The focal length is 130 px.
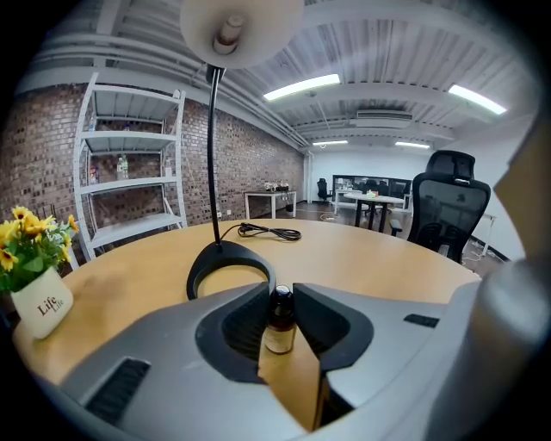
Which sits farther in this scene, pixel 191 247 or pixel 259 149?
pixel 259 149

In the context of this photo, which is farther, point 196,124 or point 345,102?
point 345,102

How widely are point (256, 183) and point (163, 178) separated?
2.337m

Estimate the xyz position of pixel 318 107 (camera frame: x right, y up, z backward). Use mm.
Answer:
(1043, 2837, -2715)

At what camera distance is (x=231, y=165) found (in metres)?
2.443

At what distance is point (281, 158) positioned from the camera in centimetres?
404.2

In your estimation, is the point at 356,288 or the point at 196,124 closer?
the point at 356,288

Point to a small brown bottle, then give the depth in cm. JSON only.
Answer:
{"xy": [277, 321], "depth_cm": 9.7}

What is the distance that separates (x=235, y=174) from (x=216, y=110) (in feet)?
4.315

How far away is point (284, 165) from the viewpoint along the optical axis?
4.301 meters

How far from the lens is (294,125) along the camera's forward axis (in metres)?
3.860

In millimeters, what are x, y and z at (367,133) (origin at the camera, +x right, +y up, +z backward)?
(3245, 2996, -3709)

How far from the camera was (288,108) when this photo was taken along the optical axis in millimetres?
2618

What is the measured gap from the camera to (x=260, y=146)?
3.119 metres

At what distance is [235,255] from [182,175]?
2.069 m

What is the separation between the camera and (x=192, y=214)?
1872mm

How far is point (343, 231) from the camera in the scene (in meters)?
0.432

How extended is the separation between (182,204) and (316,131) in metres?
4.322
